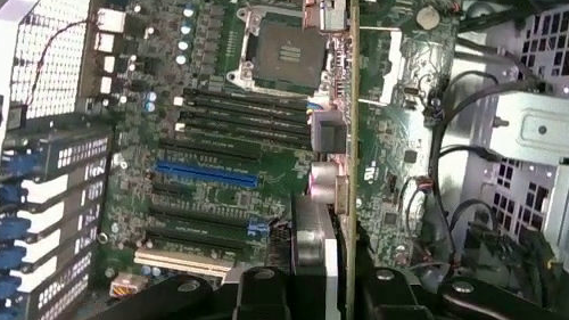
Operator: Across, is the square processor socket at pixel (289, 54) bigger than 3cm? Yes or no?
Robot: yes
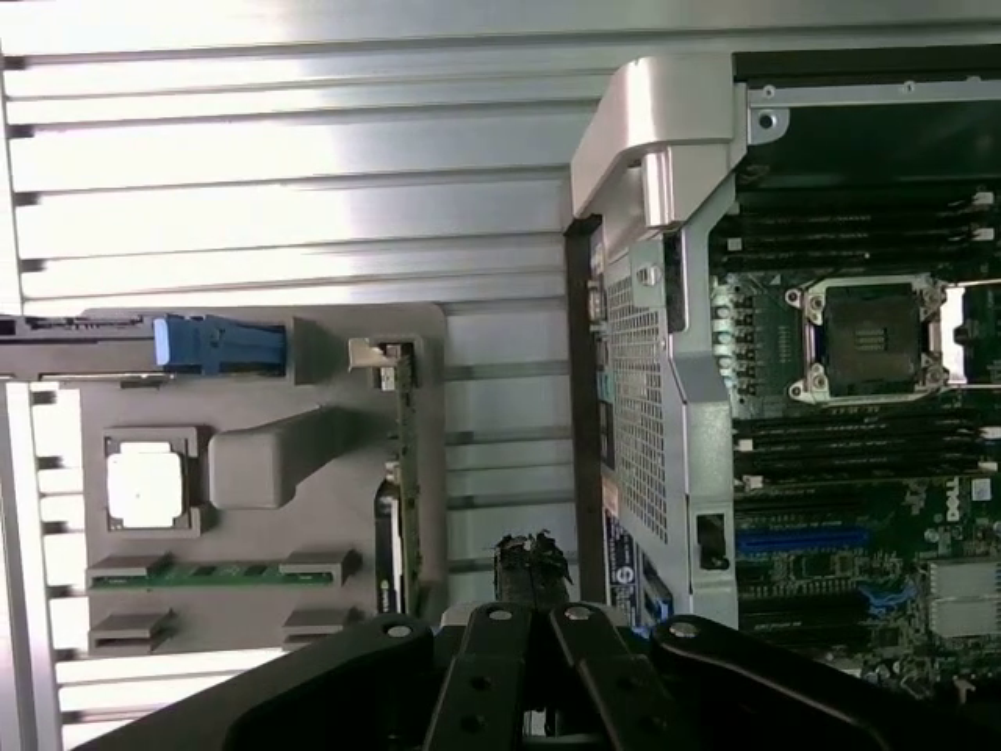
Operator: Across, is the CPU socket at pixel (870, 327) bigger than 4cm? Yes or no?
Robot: yes
